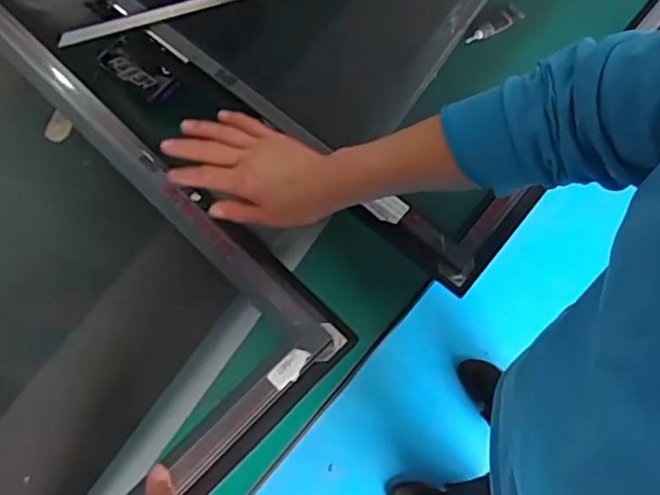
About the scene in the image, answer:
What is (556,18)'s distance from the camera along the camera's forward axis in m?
0.834

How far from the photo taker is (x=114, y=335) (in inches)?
23.68

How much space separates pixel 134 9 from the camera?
0.674 meters

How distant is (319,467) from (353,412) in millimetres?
141

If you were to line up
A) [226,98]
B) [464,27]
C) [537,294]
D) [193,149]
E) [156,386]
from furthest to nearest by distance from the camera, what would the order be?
[537,294] → [464,27] → [226,98] → [156,386] → [193,149]

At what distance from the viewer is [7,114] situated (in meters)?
0.789

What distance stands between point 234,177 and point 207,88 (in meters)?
0.201

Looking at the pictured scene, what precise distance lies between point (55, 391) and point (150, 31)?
1.265 feet

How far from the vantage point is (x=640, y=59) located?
1.114 feet

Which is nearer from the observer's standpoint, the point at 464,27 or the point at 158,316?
the point at 158,316

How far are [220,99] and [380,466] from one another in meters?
0.959

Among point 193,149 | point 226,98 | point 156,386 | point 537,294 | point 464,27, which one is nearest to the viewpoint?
point 193,149

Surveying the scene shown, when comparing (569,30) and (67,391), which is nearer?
(67,391)

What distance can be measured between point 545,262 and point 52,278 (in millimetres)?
1071

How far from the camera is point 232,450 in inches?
21.08

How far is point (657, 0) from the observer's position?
63.7 centimetres

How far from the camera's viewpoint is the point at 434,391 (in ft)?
4.481

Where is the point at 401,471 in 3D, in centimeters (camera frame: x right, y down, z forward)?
(16.8, 51.4, 130.3)

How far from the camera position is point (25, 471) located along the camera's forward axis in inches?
22.20

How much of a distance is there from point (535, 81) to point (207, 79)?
378 millimetres

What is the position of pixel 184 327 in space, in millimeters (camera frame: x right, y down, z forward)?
(-142, 80, 610)

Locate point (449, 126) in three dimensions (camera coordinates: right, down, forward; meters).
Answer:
(0.102, -0.101, 0.471)

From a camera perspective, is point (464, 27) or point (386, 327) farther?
point (464, 27)
